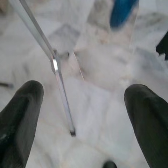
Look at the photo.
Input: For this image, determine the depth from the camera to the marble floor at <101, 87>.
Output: About 74.1cm.
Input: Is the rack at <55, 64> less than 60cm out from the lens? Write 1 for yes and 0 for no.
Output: 1
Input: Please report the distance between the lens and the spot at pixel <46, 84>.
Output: I'd say 74.5cm.
